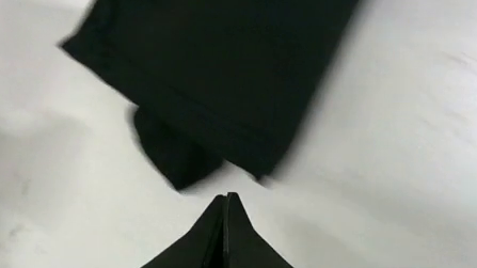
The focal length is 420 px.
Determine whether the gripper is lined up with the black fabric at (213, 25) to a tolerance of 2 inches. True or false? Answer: true
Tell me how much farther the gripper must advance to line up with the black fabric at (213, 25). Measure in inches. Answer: 6.4 inches
